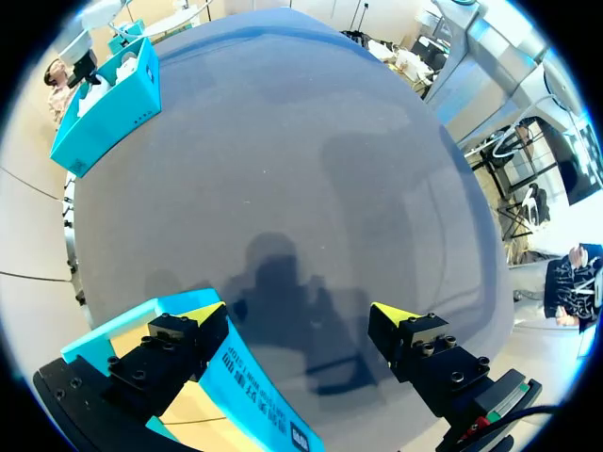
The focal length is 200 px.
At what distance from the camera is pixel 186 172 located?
292 mm

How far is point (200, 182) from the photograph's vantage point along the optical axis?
0.291m

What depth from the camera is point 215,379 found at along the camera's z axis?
12.9 cm

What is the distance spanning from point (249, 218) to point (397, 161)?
0.949 ft

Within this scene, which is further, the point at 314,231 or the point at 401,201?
the point at 401,201

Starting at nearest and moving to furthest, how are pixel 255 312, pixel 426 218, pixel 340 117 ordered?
pixel 255 312 → pixel 426 218 → pixel 340 117

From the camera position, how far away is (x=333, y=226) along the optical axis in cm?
29.6

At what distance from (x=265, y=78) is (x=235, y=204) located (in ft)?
1.027

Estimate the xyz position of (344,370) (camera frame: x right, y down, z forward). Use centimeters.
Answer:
(7.0, 22.2, 25.3)

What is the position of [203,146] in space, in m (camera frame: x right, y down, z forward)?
(-0.173, -0.151, 0.304)

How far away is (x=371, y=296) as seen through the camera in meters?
0.281

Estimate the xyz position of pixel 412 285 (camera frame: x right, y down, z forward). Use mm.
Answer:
(190, 94, 290)

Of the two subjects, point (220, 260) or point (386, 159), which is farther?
point (386, 159)

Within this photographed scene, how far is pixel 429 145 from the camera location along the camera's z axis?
356 mm

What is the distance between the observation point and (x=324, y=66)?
1.243 ft

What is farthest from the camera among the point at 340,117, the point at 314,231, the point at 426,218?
the point at 340,117

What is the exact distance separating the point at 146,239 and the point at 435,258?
0.512 meters

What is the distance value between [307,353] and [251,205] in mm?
238

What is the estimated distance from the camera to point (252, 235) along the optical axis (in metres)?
0.282

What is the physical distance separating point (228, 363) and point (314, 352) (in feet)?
0.447

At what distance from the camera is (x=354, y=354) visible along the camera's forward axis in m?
0.260

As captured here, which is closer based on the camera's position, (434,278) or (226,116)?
(434,278)

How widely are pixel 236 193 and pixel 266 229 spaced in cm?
7.4
